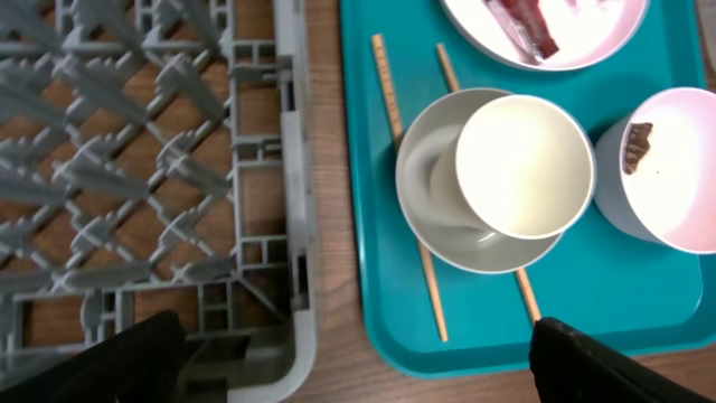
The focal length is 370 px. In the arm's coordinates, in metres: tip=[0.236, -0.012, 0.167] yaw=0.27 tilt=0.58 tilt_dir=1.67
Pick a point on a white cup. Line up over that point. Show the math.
White cup: pixel (523, 166)
Going straight down, the gripper lands at: (330, 274)
Error right in the image ≈ 0.095 m
Error up in the image ≈ 0.064 m
Image right, in the arm's axes = (cos(yaw), sin(yaw)) = (cos(0.27), sin(0.27)) = (0.964, 0.267)
Image up, in the arm's axes = (-sin(yaw), cos(yaw)) = (-0.267, 0.964)
Move = error right × image right + error up × image up = 0.095 × (0.964, 0.267) + 0.064 × (-0.267, 0.964) = (0.074, 0.087) m
Goal = tip + move = (0.236, -0.012) + (0.074, 0.087) = (0.310, 0.075) m
Length of the move = √(0.074² + 0.087²) = 0.114 m
Lined up before moving (within 0.02 m)? 0.114 ≥ 0.02, so no
